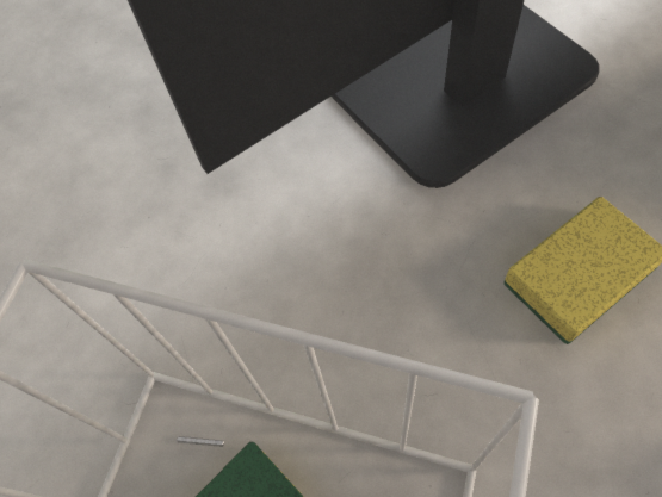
less depth (the surface at (542, 20) vs the surface at (295, 386)) - the surface at (295, 386)
the surface at (533, 454) camera distance - 46.4cm
distance from the surface at (542, 20) to the surface at (36, 273) - 53.4cm
